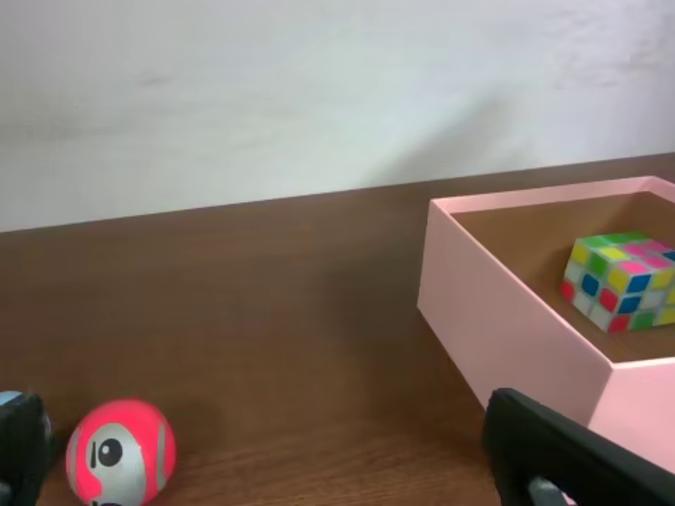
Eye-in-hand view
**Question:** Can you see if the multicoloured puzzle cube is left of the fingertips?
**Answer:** No.

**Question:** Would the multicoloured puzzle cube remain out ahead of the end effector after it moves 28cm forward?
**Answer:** No.

